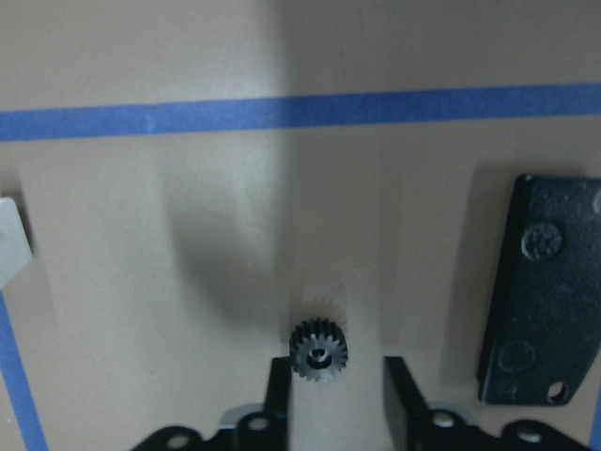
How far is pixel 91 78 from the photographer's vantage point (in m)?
0.14

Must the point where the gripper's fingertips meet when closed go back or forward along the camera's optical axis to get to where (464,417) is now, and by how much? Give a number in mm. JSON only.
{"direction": "back", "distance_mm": 41}

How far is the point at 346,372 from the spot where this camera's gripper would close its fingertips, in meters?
0.01

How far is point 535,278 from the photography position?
0.15 metres

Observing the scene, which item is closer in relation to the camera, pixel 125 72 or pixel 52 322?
pixel 125 72

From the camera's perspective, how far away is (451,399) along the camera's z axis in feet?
0.43

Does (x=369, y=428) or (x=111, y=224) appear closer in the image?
(x=111, y=224)

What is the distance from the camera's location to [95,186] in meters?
0.15

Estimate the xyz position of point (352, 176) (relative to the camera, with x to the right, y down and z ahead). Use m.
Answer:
(0.017, -0.018, 0.150)

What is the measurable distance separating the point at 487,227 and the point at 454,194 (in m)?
0.02

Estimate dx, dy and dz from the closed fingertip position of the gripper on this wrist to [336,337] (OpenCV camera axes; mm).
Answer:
(0, -18, -3)

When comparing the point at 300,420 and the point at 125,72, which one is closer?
the point at 125,72

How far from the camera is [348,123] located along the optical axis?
144 millimetres

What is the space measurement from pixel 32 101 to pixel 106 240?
5.2 cm

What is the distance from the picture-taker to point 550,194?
0.465 ft

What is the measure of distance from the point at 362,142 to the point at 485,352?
9.2 centimetres

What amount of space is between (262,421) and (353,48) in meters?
0.11

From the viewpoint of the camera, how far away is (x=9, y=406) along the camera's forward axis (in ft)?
0.59

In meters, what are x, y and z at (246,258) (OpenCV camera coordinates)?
(-0.021, 0.012, 0.160)

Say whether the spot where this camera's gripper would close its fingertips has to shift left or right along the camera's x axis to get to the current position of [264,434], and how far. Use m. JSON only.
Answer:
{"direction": "left", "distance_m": 0.022}

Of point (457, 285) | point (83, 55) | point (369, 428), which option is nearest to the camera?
point (83, 55)

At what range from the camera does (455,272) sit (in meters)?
0.16

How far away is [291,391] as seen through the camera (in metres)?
0.14

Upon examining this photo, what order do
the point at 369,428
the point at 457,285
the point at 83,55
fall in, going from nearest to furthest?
the point at 83,55, the point at 457,285, the point at 369,428

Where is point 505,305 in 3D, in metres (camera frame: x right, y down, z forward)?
(0.071, 0.028, 0.153)

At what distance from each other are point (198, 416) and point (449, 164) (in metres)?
0.14

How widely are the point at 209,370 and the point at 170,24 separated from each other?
0.416ft
